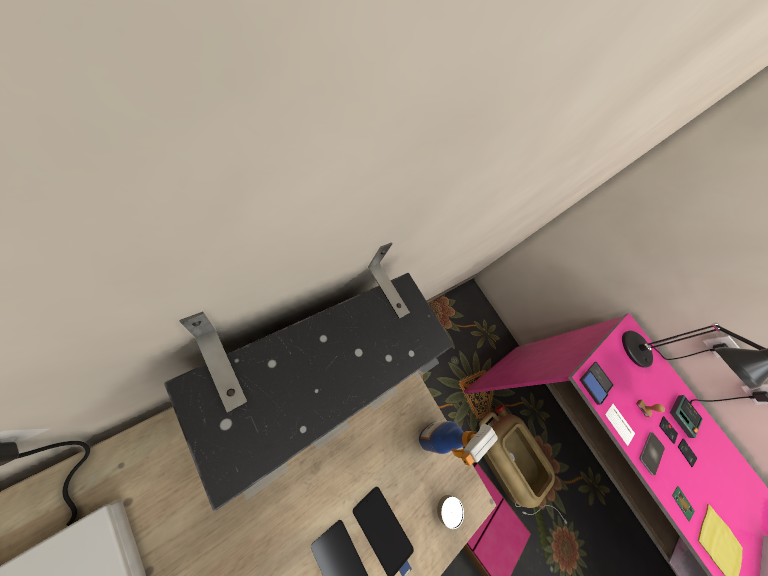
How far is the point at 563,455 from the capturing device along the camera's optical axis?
1.792 metres

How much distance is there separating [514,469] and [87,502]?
1683 mm

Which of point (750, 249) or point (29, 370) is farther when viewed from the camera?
point (750, 249)

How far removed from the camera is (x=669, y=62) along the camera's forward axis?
40.7 centimetres

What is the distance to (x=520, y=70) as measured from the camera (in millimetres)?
240

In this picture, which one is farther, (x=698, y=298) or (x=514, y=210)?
(x=698, y=298)

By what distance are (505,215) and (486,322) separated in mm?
1410

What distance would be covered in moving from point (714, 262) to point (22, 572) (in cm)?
203.6

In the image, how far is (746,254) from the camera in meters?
1.033

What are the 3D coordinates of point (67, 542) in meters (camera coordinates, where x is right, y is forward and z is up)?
(-0.477, 0.415, -0.383)

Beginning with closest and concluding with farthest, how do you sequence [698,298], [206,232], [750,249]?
1. [206,232]
2. [750,249]
3. [698,298]

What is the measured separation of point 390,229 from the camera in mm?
403

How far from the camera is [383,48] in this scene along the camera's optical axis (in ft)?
0.516

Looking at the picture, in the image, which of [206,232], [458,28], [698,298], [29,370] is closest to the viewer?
[458,28]

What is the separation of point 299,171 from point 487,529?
1.797 m

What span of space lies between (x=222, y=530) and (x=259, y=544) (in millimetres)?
74

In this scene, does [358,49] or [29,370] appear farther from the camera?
[29,370]

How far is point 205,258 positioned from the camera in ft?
0.780

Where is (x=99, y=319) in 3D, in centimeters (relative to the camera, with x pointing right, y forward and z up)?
(-24.2, 23.4, -2.7)

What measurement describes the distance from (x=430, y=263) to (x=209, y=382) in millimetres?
595

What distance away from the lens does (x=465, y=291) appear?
207.3cm

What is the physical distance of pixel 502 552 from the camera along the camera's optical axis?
4.355 ft

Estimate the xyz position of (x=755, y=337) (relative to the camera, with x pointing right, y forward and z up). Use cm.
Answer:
(147.1, 109.1, -19.6)
